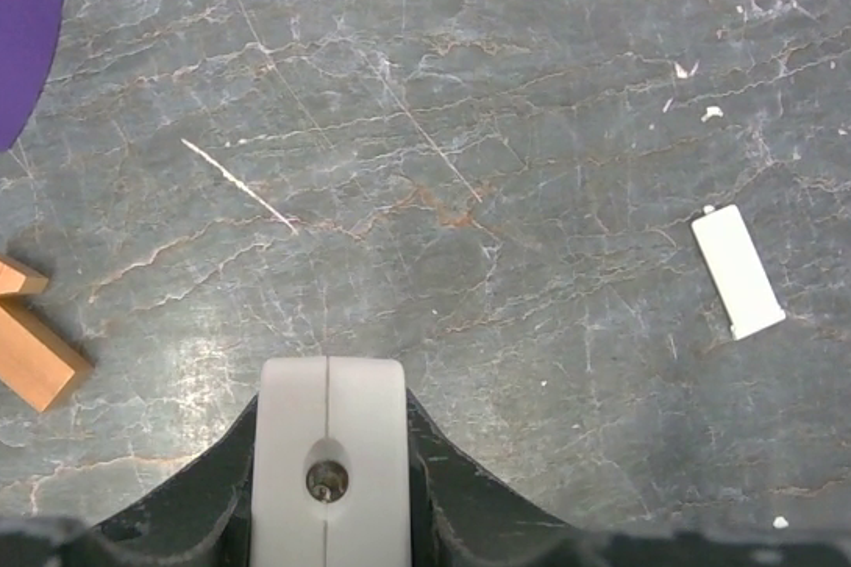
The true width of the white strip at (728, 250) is 2.4 centimeters.
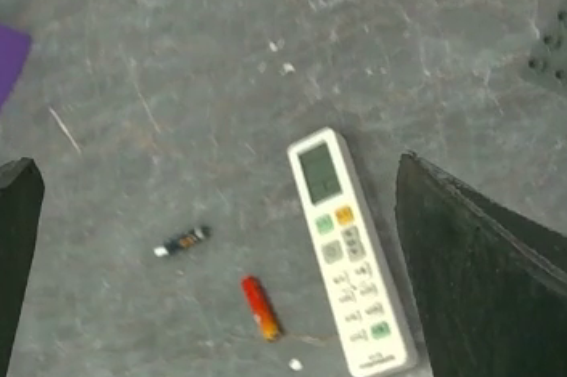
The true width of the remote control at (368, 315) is 3.6 centimeters.
